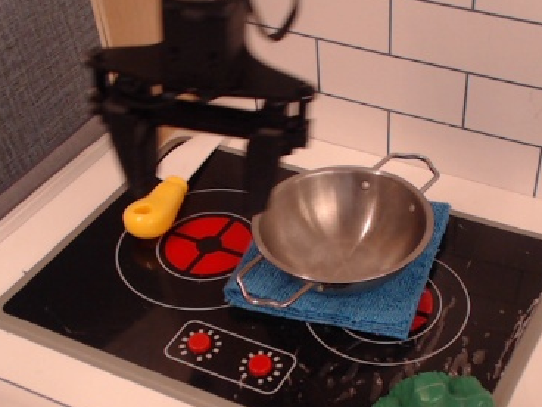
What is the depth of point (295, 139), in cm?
41.0
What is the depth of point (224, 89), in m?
0.39
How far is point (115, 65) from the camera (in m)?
0.39
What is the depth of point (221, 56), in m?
0.38
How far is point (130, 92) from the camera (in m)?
0.40
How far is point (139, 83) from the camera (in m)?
0.41
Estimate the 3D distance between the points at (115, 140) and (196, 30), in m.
0.07
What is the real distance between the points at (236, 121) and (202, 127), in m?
0.02
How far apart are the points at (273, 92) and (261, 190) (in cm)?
5.0
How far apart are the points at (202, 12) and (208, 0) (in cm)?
1.2
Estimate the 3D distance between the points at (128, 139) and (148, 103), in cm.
1.8
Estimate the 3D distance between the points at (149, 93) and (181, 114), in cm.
2.0
